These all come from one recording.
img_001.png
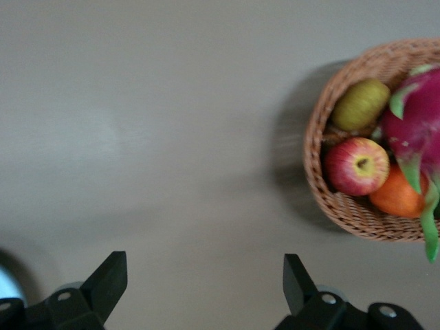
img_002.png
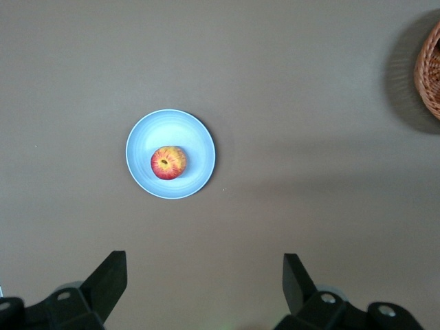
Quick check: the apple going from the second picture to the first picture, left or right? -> Right.
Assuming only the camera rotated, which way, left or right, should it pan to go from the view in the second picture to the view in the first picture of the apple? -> Left.
